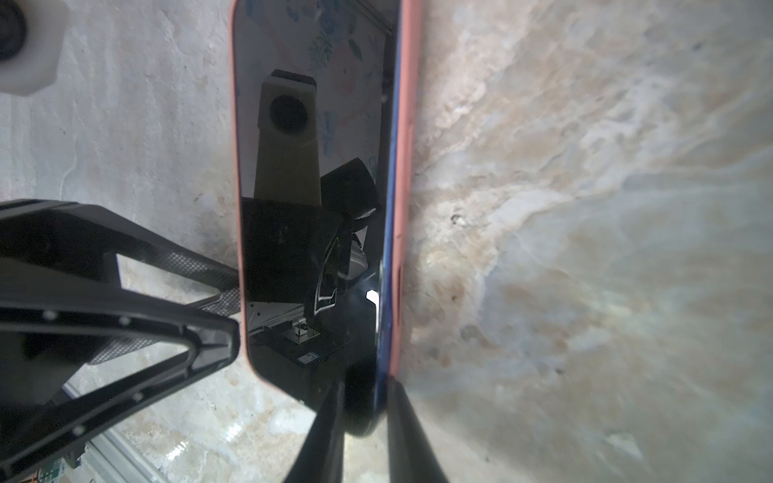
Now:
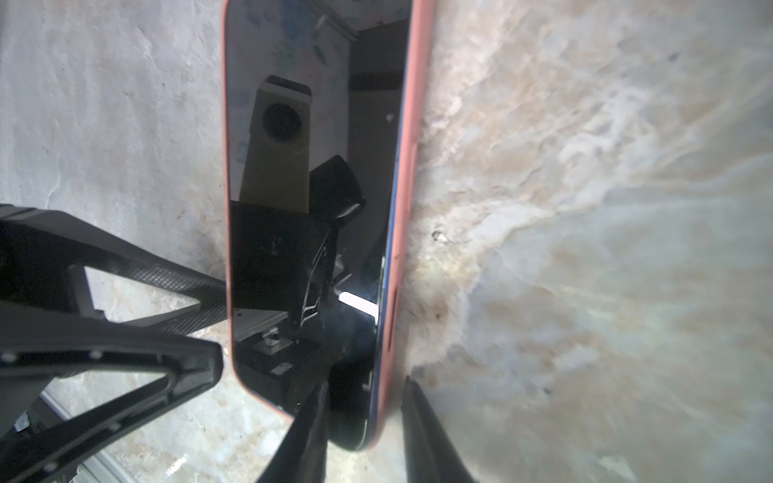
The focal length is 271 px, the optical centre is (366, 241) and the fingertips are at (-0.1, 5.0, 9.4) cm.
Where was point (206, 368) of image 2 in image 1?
[224, 344]
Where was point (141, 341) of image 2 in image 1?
[165, 312]
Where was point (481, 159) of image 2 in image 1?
[503, 144]
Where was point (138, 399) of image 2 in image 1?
[158, 372]
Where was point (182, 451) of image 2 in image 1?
[192, 430]
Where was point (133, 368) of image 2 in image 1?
[157, 337]
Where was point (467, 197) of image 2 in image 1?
[487, 181]
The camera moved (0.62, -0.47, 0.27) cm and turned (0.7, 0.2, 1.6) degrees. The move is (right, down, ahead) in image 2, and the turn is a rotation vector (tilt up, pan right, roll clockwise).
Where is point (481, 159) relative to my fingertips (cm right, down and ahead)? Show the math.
In image 1: (503, 144)
Lens distortion: small
Corrected for the turn = (503, 144) rotated by (-0.7, -0.2, -1.6) degrees = (499, 144)
Disparity in x = 499 - 481 = 18 px
Pixels from centre = 499 - 366 = 133 px
Depth = (focal length * move right - pixels from centre * move ahead) / disparity = (271 * 0.62 - 133 * 0.27) / 18 = (168.02 - 35.91) / 18 = 132.11 / 18 = 7.3 cm
Right of the camera = (x - centre x) * depth / focal length = (481 - 366) * 7.3 / 271 = 3.1 cm
Down from the camera = (y - centre y) * depth / focal length = (159 - 241) * 7.3 / 271 = -2.2 cm
Offset = (right, down, depth) - fingertips = (3.1, -2.2, 7.3) - (-0.1, 5.0, 9.4) = (3.2, -7.2, -2.1) cm
Would the fingertips close on that exact spot? no
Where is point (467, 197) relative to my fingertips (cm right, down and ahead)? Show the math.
In image 1: (487, 181)
Lens distortion: small
Corrected for the turn = (487, 181) rotated by (-0.7, -0.2, -1.6) degrees = (484, 181)
Disparity in x = 484 - 467 = 17 px
Pixels from centre = 484 - 366 = 118 px
Depth = (focal length * move right - pixels from centre * move ahead) / disparity = (271 * 0.62 - 118 * 0.27) / 17 = (168.02 - 31.86) / 17 = 136.16 / 17 = 8.0 cm
Right of the camera = (x - centre x) * depth / focal length = (467 - 366) * 8.0 / 271 = 3.0 cm
Down from the camera = (y - centre y) * depth / focal length = (197 - 241) * 8.0 / 271 = -1.3 cm
Offset = (right, down, depth) - fingertips = (3.0, -1.3, 8.0) - (-0.1, 5.0, 9.4) = (3.1, -6.3, -1.4) cm
Would the fingertips close on that exact spot? no
